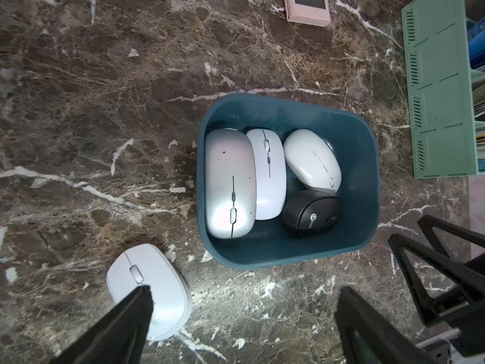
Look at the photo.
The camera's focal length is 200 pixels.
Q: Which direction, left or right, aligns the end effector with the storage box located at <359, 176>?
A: right
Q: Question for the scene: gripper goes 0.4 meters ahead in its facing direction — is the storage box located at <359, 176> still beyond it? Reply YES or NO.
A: NO
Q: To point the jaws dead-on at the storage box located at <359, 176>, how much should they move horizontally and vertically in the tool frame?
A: right by 0.169 meters and down by 0.039 meters
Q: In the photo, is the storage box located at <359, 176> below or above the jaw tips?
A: above
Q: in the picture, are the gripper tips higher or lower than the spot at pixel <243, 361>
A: higher
